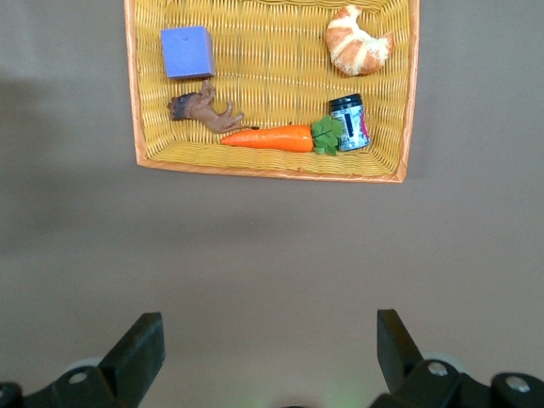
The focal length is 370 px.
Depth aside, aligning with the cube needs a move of 14 cm left and 21 cm up.
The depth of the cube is 49 cm.
